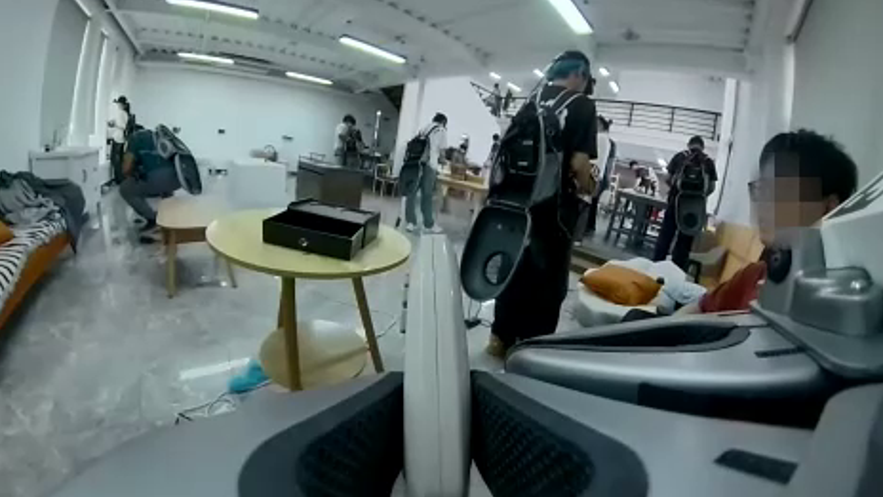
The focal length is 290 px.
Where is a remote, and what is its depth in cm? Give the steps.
Location: (438, 362)
Edges: (404, 375), (469, 375)
Span in the image = 469 − 404 = 65 px
Physical span ≈ 2.1 cm
Distance = focal length × physical span ÷ span in the image = 290 × 2.1 ÷ 65 = 9.4 cm
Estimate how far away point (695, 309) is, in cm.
75.8
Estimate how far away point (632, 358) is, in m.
0.081
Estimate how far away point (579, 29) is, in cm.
252.8
